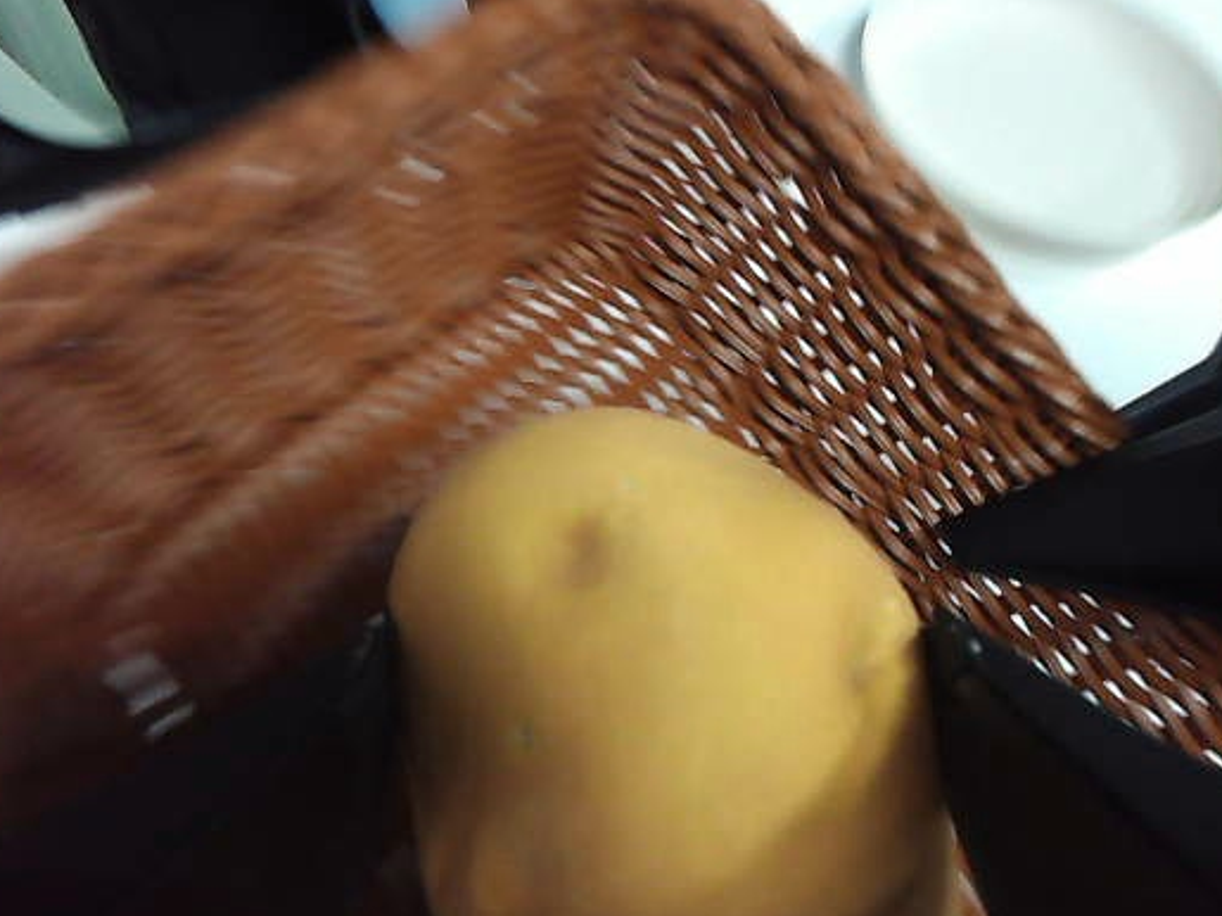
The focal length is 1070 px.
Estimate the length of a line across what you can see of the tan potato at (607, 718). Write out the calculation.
Real size: about 5.8 cm
Edges: (408, 736), (923, 691)
Apparent size = sqrt((923 - 408)^2 + (736 - 691)^2) = 517 px
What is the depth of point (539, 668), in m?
0.111
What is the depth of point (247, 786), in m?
0.090
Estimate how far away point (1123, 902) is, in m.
0.087
